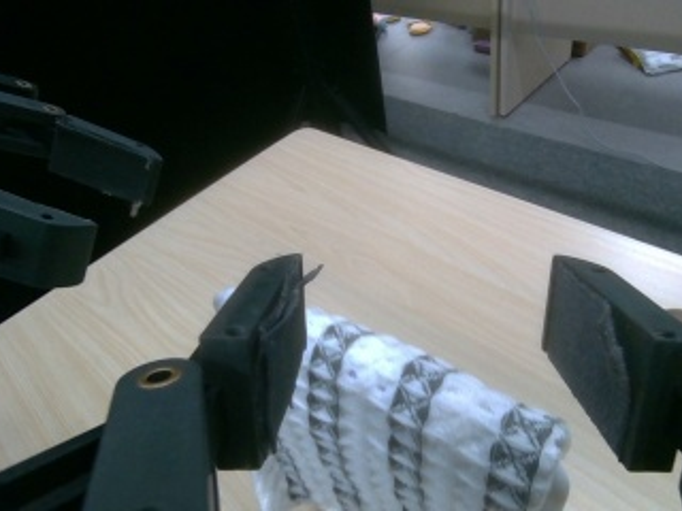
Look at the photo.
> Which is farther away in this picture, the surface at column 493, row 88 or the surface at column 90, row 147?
the surface at column 493, row 88
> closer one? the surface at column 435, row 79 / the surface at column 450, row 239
the surface at column 450, row 239
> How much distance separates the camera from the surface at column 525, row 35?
1.53 meters
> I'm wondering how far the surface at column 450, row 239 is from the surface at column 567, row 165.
1.18 meters
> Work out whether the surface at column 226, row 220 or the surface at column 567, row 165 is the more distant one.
the surface at column 567, row 165
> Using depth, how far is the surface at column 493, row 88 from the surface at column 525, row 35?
0.20 meters
